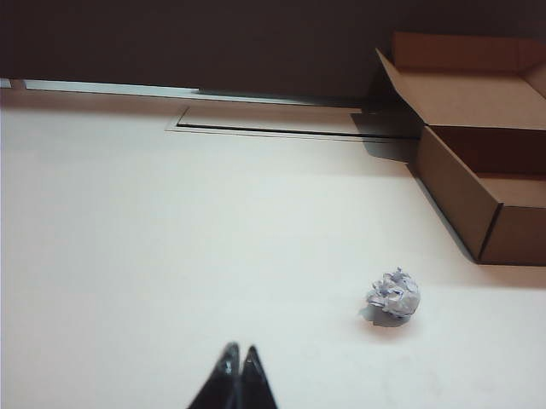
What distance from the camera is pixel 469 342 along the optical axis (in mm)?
276

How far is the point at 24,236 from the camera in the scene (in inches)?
14.02

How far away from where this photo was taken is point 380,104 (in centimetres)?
70.0

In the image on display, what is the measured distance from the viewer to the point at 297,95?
69.9cm

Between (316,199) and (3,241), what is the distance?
302 mm

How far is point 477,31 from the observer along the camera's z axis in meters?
0.628

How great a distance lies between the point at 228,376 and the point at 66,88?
778mm

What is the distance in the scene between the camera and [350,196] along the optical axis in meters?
0.442

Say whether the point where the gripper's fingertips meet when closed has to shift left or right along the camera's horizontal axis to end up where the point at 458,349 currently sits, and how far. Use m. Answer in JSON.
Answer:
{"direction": "right", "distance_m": 0.133}

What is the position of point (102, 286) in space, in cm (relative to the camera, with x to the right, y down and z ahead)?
(-13.9, 6.4, 30.6)

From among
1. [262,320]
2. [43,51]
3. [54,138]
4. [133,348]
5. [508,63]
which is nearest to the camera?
[133,348]

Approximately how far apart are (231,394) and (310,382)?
17.7 cm

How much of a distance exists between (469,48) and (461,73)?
49mm

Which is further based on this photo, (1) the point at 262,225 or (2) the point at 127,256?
(1) the point at 262,225

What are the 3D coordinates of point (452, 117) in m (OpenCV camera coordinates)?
(0.220, -0.113, 0.496)

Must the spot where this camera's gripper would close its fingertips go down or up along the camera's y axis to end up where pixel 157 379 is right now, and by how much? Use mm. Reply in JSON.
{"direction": "down", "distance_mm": 70}

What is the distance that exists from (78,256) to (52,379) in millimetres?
121

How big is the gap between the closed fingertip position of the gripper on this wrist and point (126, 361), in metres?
0.191

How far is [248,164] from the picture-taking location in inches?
19.64

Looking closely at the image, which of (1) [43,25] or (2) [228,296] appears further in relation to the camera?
(1) [43,25]

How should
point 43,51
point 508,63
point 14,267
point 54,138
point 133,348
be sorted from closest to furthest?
point 133,348
point 14,267
point 54,138
point 508,63
point 43,51

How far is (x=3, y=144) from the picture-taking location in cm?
51.8

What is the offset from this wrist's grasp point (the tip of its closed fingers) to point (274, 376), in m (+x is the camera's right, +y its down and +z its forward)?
(0.005, 0.071, 0.152)

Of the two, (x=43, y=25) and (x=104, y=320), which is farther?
(x=43, y=25)

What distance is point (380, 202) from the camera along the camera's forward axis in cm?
43.4

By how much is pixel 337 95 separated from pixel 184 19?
0.936 feet

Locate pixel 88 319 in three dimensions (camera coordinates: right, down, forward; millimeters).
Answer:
(-137, 82, 278)
